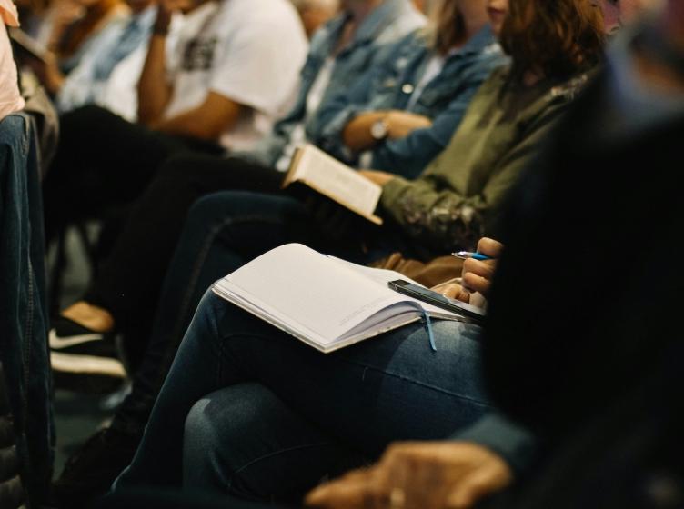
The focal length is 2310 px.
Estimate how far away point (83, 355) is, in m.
3.76
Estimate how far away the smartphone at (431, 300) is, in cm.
296.4
